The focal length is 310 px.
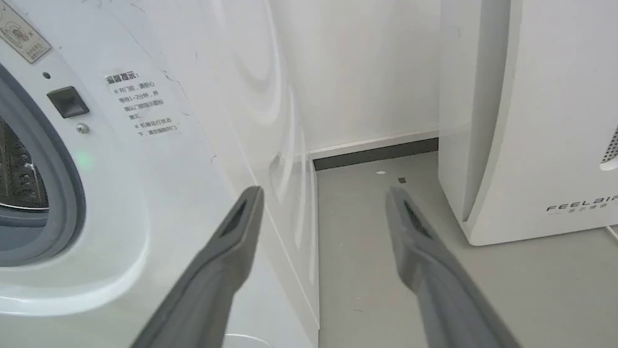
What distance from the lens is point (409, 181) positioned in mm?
779

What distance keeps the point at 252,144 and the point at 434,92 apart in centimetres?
57.5

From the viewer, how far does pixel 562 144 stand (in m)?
0.410

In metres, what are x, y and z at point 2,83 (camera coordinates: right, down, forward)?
(-0.228, -0.068, 0.228)

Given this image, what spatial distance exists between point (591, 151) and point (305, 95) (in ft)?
1.871

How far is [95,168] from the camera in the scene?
0.277 meters

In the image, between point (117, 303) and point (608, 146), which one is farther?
point (608, 146)

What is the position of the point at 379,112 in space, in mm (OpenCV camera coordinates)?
(184, -159, 797)

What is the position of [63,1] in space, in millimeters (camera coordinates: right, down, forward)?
(-141, -99, 177)

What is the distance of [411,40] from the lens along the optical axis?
684 millimetres

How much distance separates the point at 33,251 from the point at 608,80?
70.4cm

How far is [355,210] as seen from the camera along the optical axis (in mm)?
754

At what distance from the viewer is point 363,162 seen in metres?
0.896

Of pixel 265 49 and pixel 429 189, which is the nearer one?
pixel 265 49

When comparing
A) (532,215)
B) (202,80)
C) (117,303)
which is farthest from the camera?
(532,215)

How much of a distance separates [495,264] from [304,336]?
0.378 metres

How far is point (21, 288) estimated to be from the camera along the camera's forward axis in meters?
0.406

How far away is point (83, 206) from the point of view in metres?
0.310

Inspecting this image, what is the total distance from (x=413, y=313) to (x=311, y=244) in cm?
21.6

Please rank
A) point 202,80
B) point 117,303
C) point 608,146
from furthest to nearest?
point 608,146, point 117,303, point 202,80

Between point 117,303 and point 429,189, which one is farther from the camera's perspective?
point 429,189

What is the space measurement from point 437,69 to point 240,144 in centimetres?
59.3

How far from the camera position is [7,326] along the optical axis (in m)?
0.432
